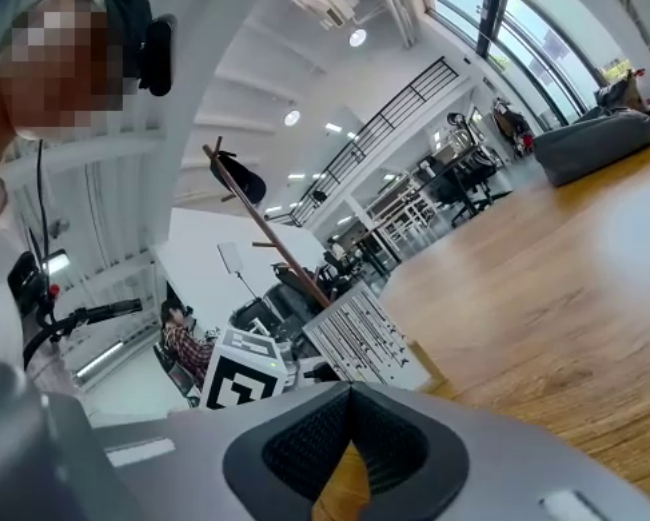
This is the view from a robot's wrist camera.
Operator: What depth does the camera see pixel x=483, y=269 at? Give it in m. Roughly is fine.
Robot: The camera is 0.31 m from pixel x=483, y=269.
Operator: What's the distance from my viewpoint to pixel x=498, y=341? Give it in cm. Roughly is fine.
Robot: Approximately 16 cm.
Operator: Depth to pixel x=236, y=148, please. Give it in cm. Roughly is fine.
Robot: I'd estimate 499 cm.
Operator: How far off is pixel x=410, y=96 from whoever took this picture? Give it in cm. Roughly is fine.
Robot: I'd estimate 480 cm.
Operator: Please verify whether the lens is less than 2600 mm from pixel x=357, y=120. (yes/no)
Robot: No.
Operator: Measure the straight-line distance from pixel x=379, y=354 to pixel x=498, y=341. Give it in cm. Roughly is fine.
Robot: roughly 14 cm
